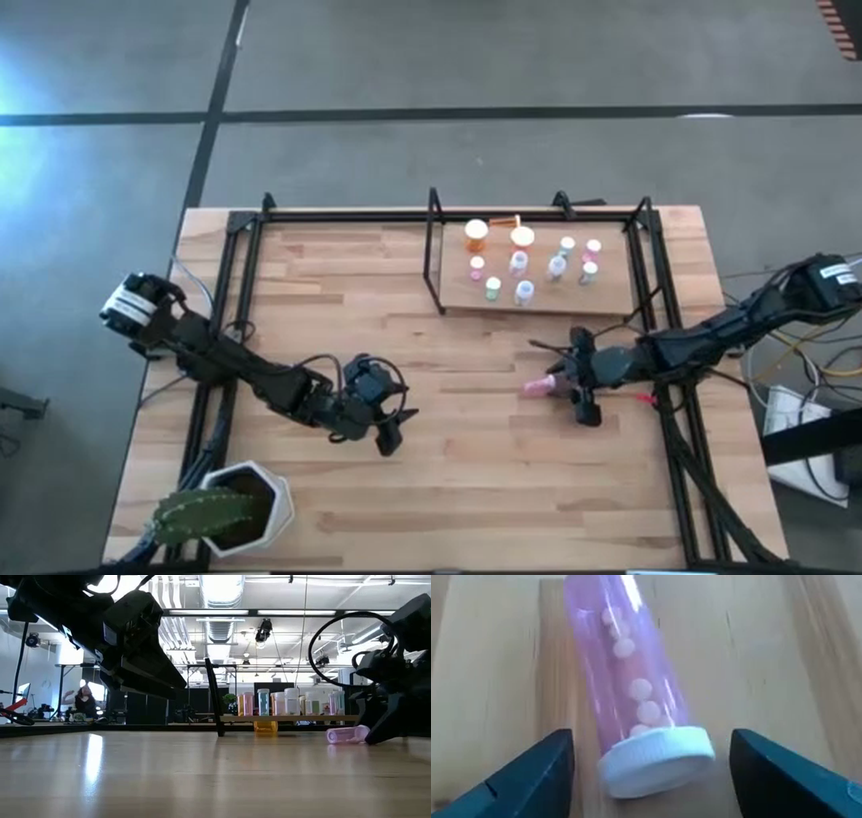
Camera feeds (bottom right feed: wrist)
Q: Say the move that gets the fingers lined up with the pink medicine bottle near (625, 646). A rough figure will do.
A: 0 inches to the left, 1 inch up
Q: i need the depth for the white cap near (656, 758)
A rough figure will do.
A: 4 inches
